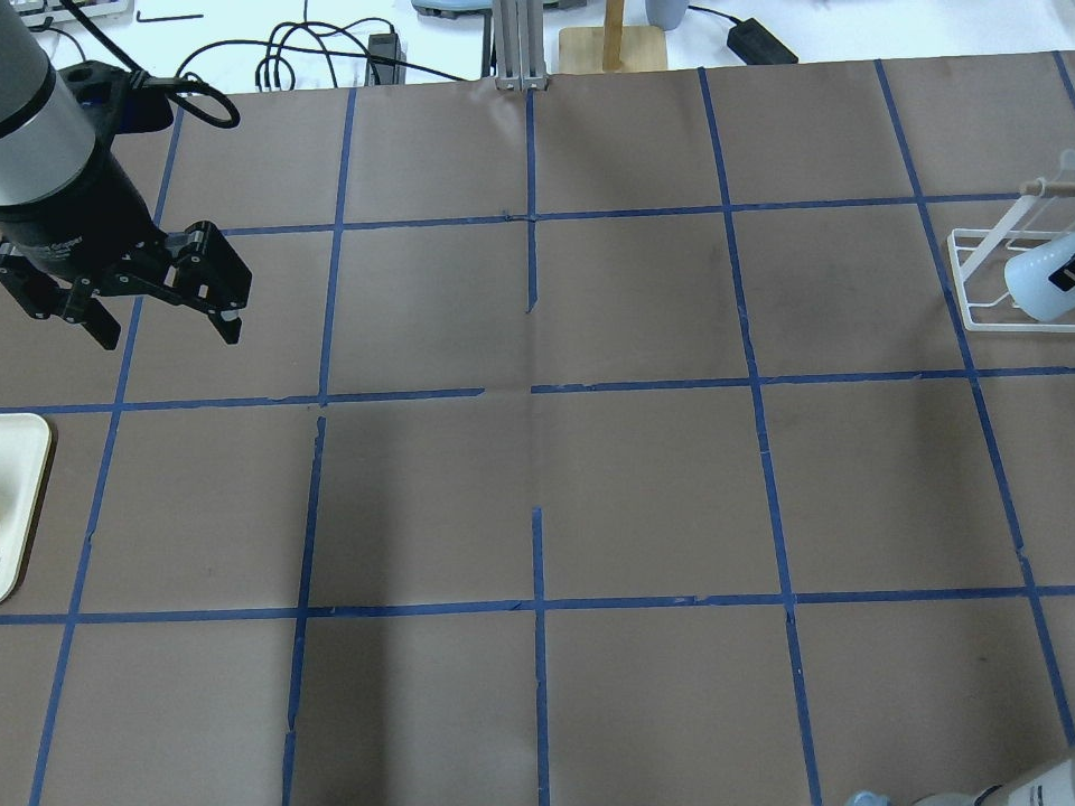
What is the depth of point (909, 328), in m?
0.89
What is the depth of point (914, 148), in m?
0.99
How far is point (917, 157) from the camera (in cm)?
98.6
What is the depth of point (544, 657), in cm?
76.6
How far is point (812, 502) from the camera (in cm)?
81.4
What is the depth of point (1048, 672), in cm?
73.5
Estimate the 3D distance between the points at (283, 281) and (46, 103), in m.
0.58
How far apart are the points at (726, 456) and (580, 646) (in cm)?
25.4
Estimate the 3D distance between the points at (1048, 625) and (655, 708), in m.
0.39
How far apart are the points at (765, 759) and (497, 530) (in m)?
0.33
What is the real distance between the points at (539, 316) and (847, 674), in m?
0.49
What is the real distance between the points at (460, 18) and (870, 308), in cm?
77.8
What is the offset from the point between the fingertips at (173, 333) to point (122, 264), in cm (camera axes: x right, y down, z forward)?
0.7, -3.5, -8.8
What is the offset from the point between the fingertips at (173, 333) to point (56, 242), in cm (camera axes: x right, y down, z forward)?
-0.2, -3.7, -14.2
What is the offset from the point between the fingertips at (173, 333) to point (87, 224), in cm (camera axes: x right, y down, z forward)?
1.5, -4.8, -14.1
